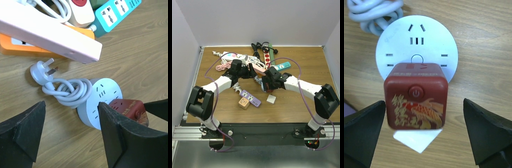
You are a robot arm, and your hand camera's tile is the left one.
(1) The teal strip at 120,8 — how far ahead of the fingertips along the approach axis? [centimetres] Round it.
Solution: 24 cm
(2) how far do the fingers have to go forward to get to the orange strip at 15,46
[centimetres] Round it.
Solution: 9 cm
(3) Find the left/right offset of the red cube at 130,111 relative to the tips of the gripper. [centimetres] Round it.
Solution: right 9 cm
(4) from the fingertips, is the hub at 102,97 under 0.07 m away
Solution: no
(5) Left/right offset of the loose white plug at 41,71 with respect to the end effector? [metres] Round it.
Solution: left 0.05 m
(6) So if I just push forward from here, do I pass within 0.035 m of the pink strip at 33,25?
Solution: no
